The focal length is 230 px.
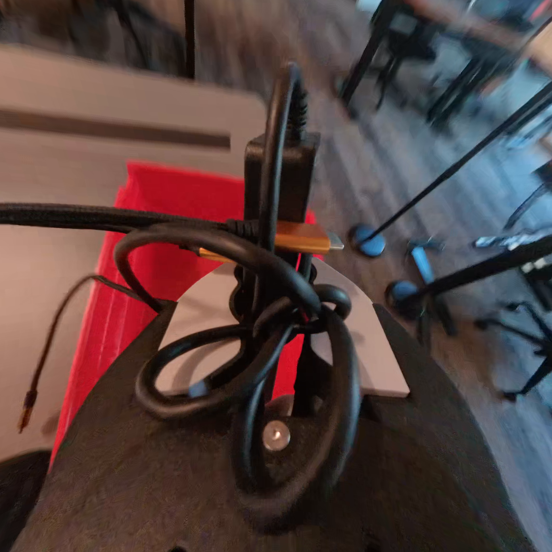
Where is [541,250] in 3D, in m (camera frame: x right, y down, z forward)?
(1.055, -0.101, 0.921)

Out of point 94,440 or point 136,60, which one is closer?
point 94,440

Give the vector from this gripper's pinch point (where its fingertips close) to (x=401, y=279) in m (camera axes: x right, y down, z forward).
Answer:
(0.768, 0.032, 1.271)

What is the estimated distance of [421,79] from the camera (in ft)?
9.068

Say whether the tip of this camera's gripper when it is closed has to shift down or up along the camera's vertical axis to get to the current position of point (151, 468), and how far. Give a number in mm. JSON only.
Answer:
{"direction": "down", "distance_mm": 45}

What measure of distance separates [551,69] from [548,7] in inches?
115.06

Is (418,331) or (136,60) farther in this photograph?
(136,60)

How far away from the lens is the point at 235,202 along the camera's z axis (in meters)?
0.304

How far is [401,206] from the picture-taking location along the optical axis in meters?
1.693

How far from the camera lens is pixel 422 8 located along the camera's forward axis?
4.439ft

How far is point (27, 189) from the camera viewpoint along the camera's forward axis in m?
0.302

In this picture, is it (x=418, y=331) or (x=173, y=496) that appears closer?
(x=173, y=496)

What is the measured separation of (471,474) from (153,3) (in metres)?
2.999

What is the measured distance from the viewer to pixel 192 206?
0.997 ft

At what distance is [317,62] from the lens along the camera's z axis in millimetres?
2219

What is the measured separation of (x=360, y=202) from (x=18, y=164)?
1615 millimetres

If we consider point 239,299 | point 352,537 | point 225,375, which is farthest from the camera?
point 239,299

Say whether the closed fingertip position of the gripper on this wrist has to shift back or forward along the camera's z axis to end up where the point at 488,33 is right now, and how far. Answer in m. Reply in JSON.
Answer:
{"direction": "forward", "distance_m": 1.284}

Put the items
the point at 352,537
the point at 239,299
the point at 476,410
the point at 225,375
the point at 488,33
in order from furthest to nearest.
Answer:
the point at 488,33 → the point at 476,410 → the point at 239,299 → the point at 225,375 → the point at 352,537

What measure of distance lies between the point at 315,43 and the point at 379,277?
258.4 centimetres

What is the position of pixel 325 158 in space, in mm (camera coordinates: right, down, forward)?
(359, -848, 1668)

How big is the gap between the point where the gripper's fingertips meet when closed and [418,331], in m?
1.424

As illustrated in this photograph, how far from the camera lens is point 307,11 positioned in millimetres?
2632

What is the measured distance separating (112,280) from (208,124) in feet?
1.251

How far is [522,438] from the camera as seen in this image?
119.6 centimetres

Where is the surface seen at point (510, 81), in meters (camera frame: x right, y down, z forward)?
(2.795, -2.312, 2.757)

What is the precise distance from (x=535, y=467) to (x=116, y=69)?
2197 millimetres
